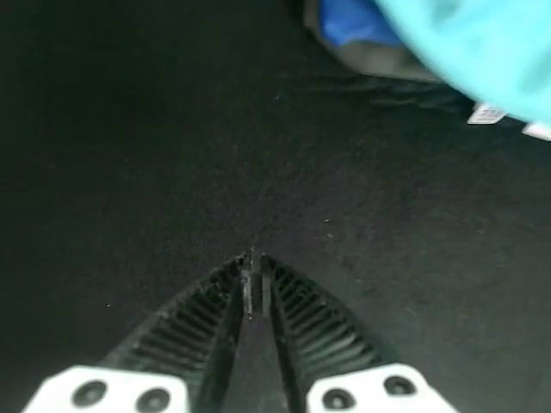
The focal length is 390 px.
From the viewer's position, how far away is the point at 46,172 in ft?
0.678

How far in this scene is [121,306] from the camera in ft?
0.718

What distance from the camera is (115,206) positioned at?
0.210 metres

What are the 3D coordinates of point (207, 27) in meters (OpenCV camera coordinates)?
(-0.033, -0.089, 0.203)

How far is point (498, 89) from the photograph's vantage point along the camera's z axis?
158 mm

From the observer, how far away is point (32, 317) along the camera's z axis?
216mm

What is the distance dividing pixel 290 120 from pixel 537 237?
0.162 m

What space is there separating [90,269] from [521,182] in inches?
9.76

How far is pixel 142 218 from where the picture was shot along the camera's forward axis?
0.697 ft

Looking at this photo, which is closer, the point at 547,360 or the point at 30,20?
the point at 30,20

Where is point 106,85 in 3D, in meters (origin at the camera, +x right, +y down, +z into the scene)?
(-0.085, -0.060, 0.204)

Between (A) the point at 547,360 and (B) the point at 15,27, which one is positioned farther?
(A) the point at 547,360

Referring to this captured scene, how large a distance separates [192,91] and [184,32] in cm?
3.0

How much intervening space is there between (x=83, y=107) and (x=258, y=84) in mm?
92

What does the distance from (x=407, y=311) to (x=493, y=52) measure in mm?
147

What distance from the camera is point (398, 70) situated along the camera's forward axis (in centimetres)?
20.6

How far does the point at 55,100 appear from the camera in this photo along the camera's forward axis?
0.203 meters

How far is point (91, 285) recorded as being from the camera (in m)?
0.216

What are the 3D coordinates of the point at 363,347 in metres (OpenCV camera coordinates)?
(0.021, 0.033, 0.089)

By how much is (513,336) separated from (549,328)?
2.4 cm
